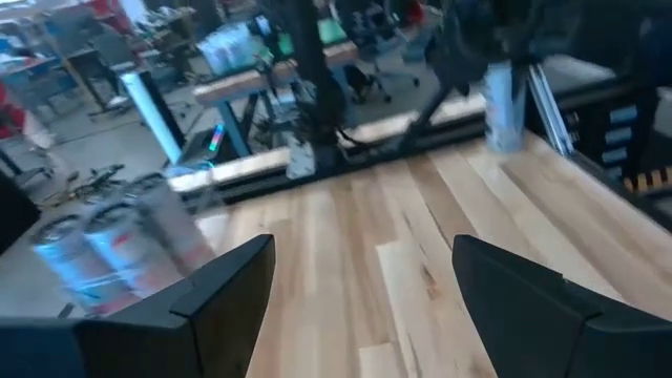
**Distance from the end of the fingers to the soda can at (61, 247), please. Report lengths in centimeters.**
Approx. 43.6 cm.

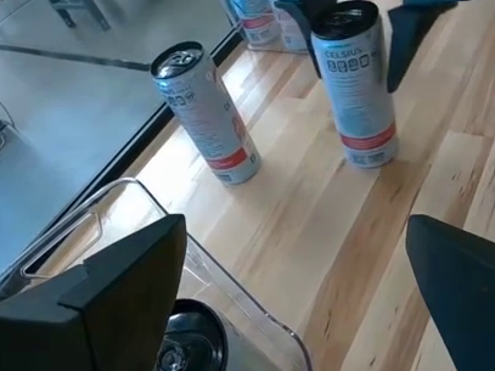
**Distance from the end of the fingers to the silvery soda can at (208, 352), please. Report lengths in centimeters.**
Approx. 9.2 cm.

